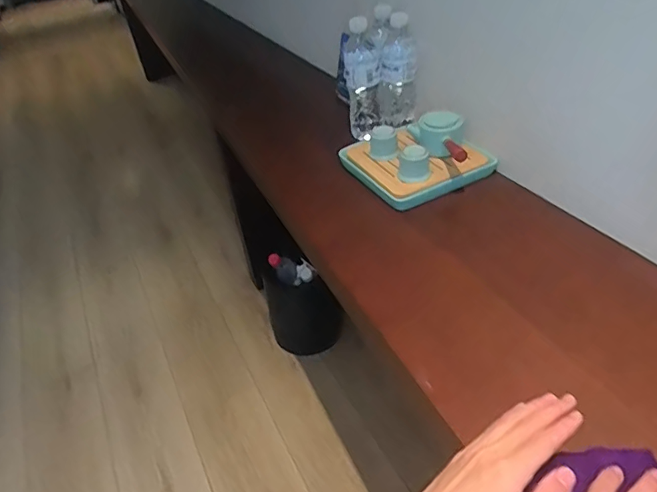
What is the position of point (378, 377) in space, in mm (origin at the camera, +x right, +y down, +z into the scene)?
(141, 373, 1411)

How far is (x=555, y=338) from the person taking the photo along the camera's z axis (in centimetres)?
58.1

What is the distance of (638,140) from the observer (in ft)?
2.40

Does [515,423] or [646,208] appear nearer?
[515,423]

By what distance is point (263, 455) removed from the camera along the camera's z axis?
1380 millimetres

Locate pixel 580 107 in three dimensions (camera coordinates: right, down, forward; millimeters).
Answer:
(398, -219, 784)

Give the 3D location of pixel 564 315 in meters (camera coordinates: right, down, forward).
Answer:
(0.288, 0.085, 0.606)

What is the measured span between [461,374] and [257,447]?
99.4 centimetres

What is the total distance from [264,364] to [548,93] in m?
1.01

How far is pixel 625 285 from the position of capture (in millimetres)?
645

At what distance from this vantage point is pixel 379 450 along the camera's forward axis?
138.4cm

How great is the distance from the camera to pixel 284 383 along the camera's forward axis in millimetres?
1420

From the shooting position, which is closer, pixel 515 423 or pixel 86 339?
pixel 515 423

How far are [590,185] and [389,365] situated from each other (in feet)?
2.65

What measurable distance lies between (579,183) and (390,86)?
0.38 m

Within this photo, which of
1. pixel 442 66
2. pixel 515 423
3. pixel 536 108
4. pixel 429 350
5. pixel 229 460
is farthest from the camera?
pixel 229 460

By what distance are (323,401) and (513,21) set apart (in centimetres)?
106.1

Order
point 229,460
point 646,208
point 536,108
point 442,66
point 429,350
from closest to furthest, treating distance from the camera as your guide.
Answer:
point 429,350
point 646,208
point 536,108
point 442,66
point 229,460

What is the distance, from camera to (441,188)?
2.635ft

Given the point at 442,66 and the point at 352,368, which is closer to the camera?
the point at 442,66

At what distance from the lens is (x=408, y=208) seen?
0.78 m

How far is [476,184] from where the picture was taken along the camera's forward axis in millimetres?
831

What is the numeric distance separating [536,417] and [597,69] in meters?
0.60
